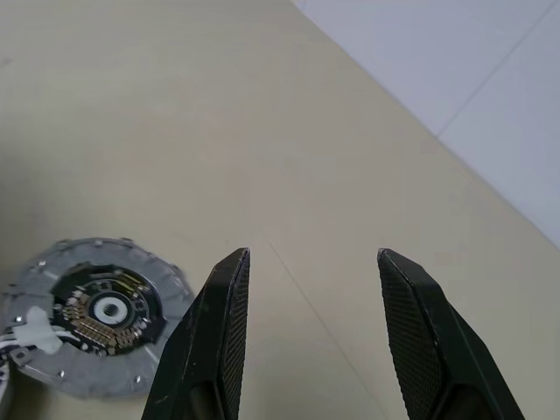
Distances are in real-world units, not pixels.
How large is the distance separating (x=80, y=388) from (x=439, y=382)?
0.144m

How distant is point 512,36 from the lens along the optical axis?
14.73 inches

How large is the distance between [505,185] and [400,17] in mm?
254

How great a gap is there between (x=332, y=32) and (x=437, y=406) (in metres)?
0.549

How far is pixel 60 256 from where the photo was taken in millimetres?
178

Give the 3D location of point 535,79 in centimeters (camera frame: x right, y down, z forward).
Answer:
(28.6, -14.2, 37.6)

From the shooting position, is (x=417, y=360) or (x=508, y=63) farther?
(x=508, y=63)

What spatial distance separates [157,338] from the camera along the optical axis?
0.560 feet

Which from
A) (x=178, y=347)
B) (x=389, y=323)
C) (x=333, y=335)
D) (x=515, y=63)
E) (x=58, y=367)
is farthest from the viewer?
(x=515, y=63)

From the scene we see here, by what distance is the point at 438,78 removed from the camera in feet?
1.451

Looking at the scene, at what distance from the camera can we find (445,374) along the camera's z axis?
0.062 meters

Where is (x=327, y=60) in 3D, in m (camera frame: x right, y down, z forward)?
(0.076, -0.214, 0.499)

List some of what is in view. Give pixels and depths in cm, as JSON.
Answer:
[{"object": "lid", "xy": [92, 319], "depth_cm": 16.5}]

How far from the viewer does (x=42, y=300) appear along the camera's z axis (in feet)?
0.527

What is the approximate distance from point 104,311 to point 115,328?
1.1 centimetres

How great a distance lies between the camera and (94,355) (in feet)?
0.508

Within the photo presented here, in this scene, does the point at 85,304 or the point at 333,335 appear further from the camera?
the point at 333,335

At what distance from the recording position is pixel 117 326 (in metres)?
0.168
